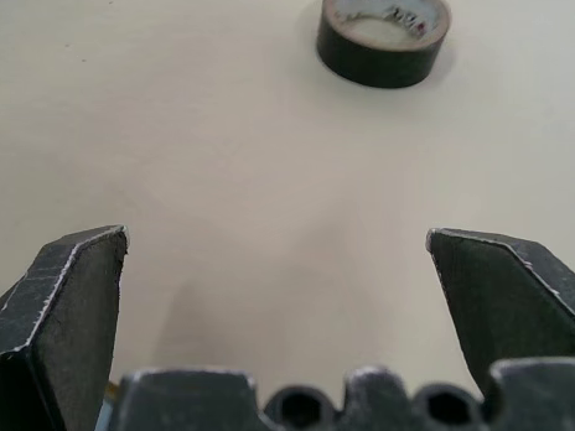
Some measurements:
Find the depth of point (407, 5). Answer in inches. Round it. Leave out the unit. 8
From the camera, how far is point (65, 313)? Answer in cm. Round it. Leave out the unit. 6
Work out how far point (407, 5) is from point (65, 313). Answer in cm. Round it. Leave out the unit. 20
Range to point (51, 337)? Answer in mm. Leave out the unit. 60
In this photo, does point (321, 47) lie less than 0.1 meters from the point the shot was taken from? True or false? False.
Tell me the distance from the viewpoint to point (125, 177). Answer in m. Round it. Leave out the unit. 0.15
